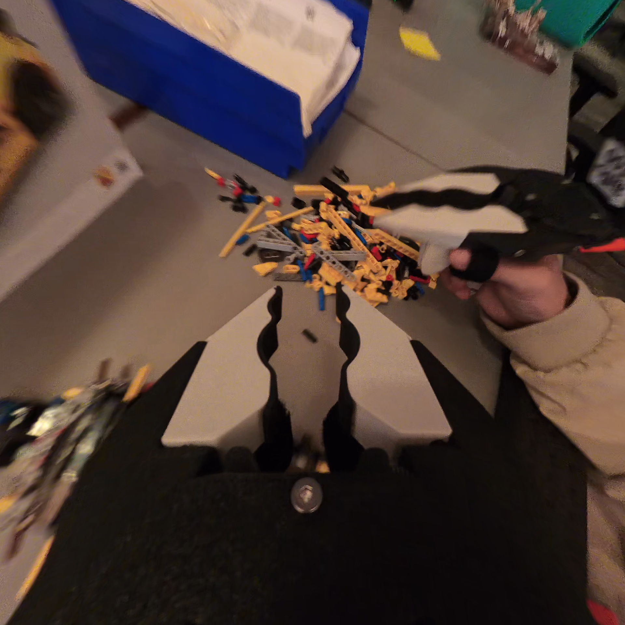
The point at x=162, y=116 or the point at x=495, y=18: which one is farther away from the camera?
the point at x=495, y=18
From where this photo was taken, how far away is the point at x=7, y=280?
roughly 209 mm
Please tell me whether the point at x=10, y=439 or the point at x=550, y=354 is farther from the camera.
the point at x=550, y=354
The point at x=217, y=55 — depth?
roughly 225 mm
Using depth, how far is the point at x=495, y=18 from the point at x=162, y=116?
roughly 859 mm
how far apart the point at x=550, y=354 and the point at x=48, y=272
roughly 452 mm
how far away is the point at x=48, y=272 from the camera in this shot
roughly 227 mm
